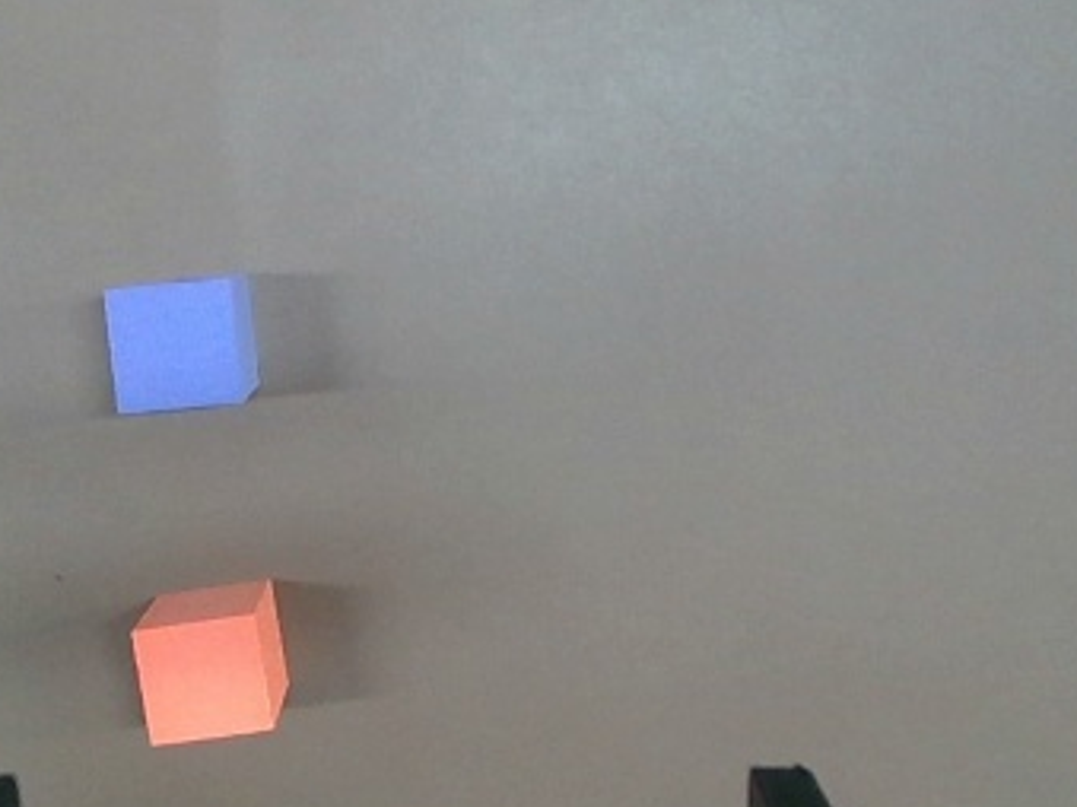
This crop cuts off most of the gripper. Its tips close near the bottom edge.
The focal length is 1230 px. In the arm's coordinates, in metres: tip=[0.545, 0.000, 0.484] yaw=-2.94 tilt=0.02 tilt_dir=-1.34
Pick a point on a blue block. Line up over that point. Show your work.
Blue block: pixel (182, 338)
Spot straight below the gripper: (440, 367)
Gap right in the image ≈ -0.120 m
Gap up in the image ≈ 0.024 m
Image right, in the arm's axes = (cos(yaw), sin(yaw)) = (cos(-2.94), sin(-2.94)) = (-0.980, -0.200)
Image up, in the arm's axes = (-sin(yaw), cos(yaw)) = (0.200, -0.980)
Move = gap right × image right + gap up × image up = -0.120 × (-0.980, -0.200) + 0.024 × (0.200, -0.980) = (0.122, 0.000) m
Target = tip + move = (0.545, 0.000) + (0.122, 0.000) = (0.667, 0.000) m
Length of the move = √(0.122² + 0.000²) = 0.122 m
Lined up before moving (within 0.02 m)? 0.122 ≥ 0.02, so no
